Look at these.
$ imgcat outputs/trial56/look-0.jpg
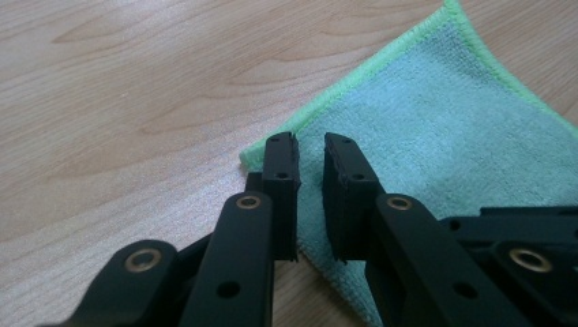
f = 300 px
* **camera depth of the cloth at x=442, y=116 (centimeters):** 11.9
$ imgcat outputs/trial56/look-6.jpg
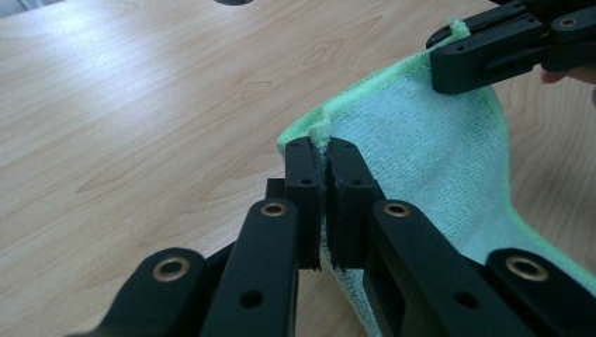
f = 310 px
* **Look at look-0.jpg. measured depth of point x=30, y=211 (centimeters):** 9.8
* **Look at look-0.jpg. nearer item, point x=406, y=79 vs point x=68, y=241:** point x=68, y=241
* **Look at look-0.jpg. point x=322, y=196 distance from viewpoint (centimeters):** 10.2
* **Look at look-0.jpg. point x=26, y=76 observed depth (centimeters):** 11.3
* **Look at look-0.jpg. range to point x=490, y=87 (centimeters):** 12.9
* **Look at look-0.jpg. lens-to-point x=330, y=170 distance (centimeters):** 9.1
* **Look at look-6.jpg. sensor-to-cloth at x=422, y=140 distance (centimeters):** 13.7
